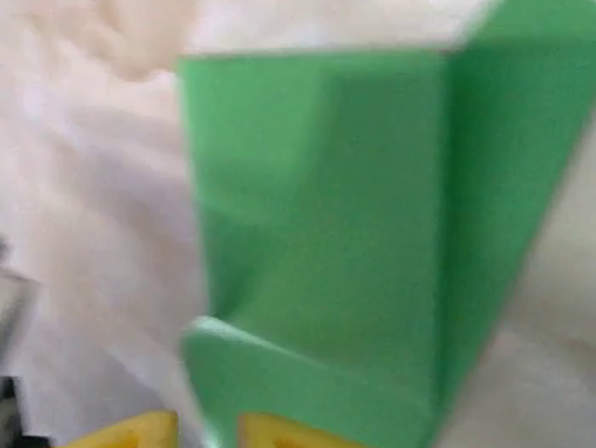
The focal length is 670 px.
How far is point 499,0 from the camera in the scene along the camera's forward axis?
0.310 ft

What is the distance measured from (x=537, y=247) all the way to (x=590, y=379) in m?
0.020

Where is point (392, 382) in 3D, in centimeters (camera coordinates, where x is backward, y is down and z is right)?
(-12.3, 2.8, 1.6)

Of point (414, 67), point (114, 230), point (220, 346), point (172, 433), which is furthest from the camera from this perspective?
point (114, 230)

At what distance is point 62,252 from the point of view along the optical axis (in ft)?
0.666

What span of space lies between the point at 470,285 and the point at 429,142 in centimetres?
2.3

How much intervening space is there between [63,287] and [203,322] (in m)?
0.071

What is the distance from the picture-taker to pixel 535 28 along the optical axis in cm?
9.2

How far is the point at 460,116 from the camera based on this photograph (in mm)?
101

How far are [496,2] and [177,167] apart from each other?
8.1cm

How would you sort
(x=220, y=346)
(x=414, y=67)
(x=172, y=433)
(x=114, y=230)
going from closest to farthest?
(x=172, y=433) → (x=414, y=67) → (x=220, y=346) → (x=114, y=230)

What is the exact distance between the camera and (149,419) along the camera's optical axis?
0.085 metres

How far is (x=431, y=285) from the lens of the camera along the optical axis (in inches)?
4.36

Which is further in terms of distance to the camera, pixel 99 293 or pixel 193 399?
pixel 99 293

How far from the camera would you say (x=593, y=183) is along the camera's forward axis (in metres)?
0.093

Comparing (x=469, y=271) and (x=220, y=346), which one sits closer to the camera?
(x=469, y=271)

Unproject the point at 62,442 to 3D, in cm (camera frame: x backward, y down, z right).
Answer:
(-23.8, 8.0, -8.6)

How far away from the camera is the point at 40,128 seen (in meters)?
0.194

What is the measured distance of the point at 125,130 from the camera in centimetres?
16.3

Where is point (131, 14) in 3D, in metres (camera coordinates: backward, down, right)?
(-0.150, -0.049, -0.038)

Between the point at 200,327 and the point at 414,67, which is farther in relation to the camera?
the point at 200,327

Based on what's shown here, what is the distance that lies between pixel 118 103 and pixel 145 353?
0.069 metres
